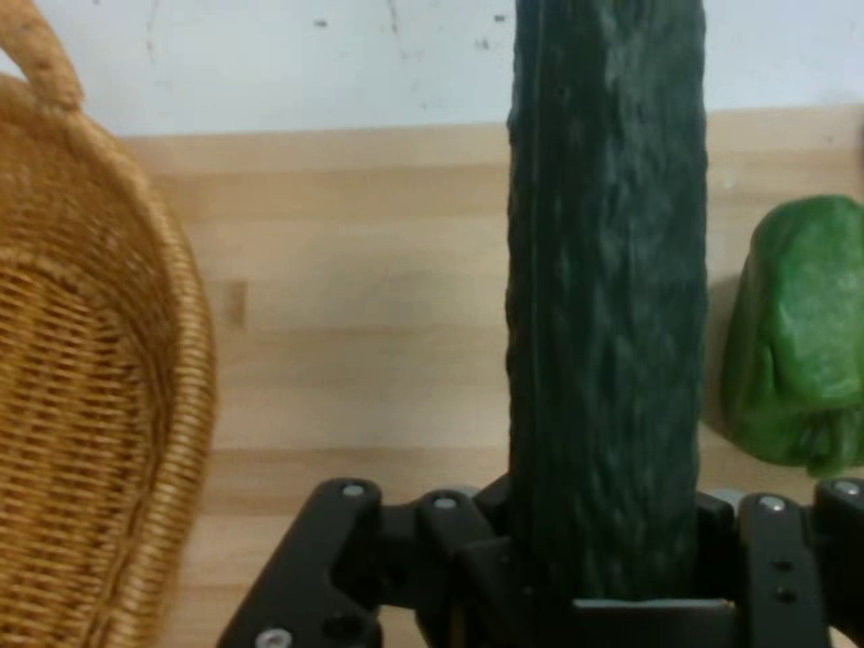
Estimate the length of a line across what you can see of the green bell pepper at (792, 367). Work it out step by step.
Physical span ≈ 8.6 cm
Opposite edges: (792, 201), (792, 466)
Apparent span = 466 − 201 = 265 px
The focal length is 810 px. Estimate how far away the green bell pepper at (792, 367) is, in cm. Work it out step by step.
Distance from the camera = focal length × physical span / apparent span = 810 × 8.6 / 265 = 26.3 cm
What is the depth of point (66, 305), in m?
0.330
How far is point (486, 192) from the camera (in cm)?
33.2
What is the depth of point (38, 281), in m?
0.334
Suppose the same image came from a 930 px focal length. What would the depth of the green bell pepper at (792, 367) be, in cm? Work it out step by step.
Distance from the camera = focal length × physical span / apparent span = 930 × 8.6 / 265 = 30.2 cm
